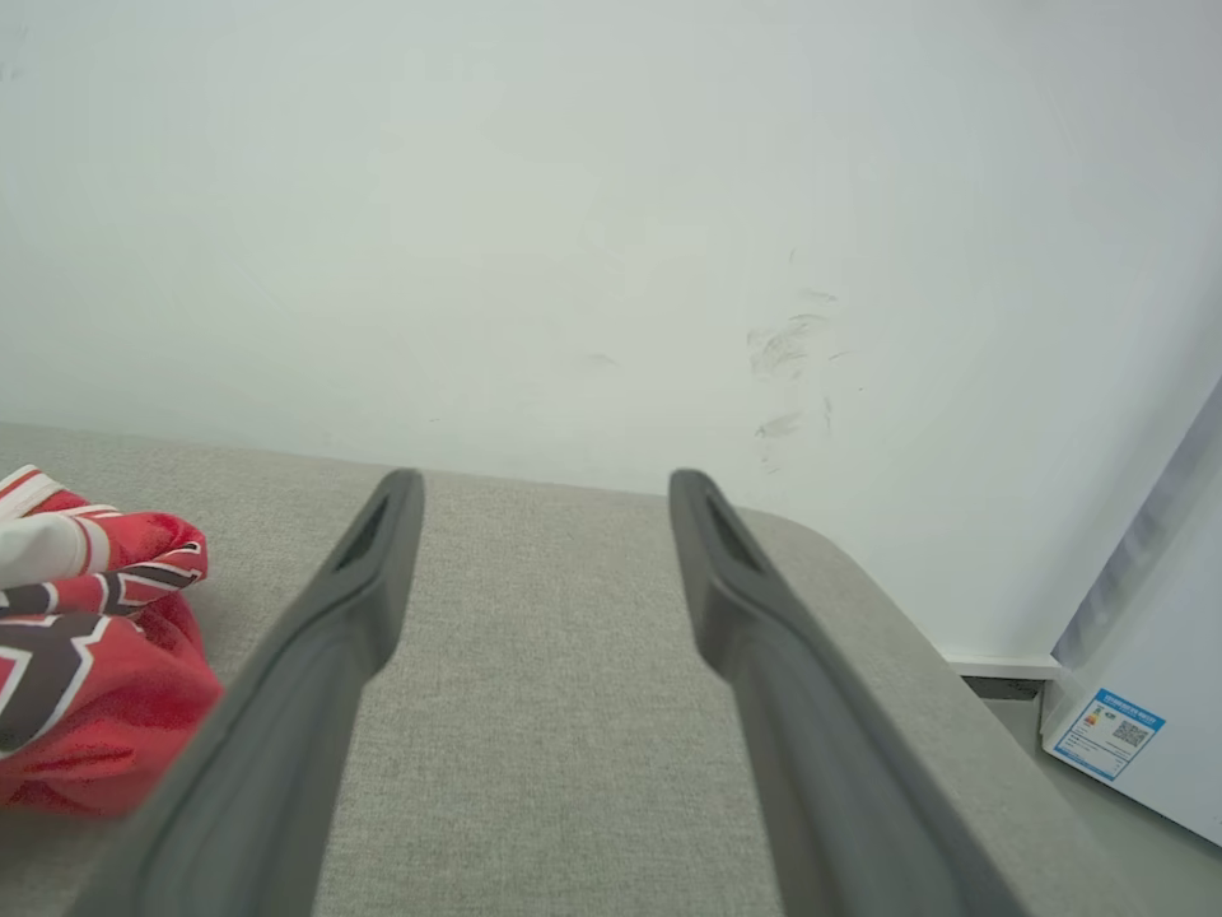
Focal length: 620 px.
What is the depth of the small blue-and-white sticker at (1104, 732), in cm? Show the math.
Physical span ≈ 7.9 cm
Endpoints: (1080, 714), (1135, 756)
Span in pixels = √((1135 − 1080)² + (756 − 714)²) = 69 px
Depth = focal length × physical span ÷ span in pixels = 620 × 7.9 ÷ 69 = 71.0 cm
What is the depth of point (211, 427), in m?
0.635
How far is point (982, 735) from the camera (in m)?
0.335
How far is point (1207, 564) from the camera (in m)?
0.642
